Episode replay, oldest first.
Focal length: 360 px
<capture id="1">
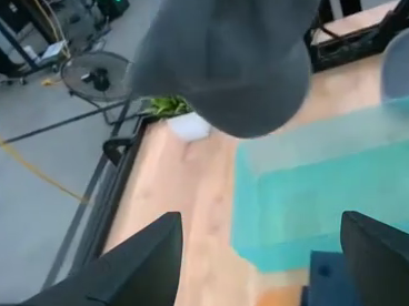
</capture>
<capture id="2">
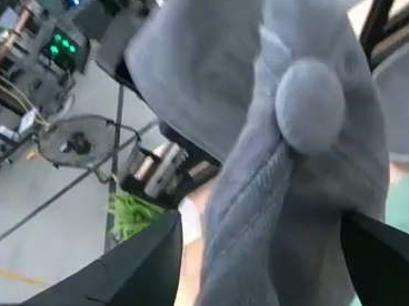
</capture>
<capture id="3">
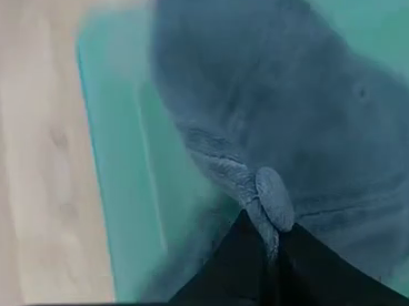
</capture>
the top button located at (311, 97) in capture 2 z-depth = 0.08 m
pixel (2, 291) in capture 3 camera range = 0.25 m
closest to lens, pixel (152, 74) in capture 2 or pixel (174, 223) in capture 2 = pixel (174, 223) in capture 2
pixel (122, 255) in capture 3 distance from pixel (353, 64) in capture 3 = 0.19 m
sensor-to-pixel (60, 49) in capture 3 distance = 0.27 m
